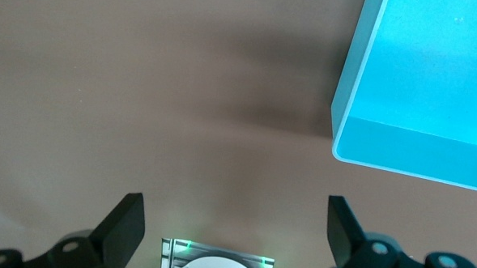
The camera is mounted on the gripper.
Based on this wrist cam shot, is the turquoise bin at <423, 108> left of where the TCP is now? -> No.
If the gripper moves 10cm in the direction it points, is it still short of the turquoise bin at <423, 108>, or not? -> Yes.
